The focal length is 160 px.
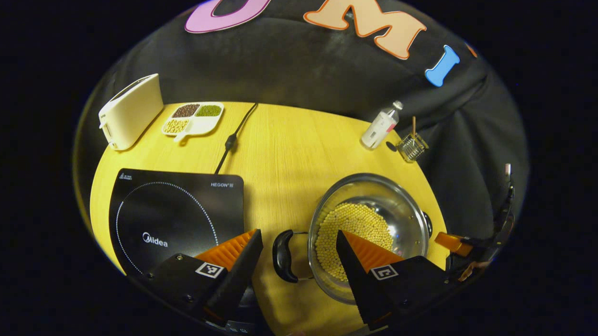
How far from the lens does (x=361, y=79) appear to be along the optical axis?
0.366 meters

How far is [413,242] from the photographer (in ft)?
0.648

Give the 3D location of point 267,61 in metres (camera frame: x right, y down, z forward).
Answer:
(-0.083, -0.315, 0.300)

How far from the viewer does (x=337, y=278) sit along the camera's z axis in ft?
0.541

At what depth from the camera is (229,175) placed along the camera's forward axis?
0.198 m

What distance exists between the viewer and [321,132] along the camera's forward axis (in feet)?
1.327

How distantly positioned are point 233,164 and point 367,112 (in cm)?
48.3

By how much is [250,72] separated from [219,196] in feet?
1.207

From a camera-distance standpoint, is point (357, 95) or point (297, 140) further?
point (357, 95)

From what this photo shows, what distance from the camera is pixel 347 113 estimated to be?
0.494m

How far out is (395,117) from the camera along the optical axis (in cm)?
32.1

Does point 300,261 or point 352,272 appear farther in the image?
point 300,261

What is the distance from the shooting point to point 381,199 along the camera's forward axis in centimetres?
25.7

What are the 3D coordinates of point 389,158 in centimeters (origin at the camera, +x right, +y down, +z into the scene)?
(29.1, -3.8, 43.0)

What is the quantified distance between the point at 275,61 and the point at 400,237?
54.7cm

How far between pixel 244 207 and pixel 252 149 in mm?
140

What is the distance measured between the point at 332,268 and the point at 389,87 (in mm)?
572

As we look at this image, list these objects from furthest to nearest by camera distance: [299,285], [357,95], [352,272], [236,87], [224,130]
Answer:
1. [357,95]
2. [236,87]
3. [224,130]
4. [299,285]
5. [352,272]

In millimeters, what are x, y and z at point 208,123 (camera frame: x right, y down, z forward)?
(-214, -121, 300)

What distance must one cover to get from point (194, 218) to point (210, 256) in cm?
9.1

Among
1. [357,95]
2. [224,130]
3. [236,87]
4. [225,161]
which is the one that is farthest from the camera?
[357,95]

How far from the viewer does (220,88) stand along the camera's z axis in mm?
348

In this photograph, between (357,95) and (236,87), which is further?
(357,95)
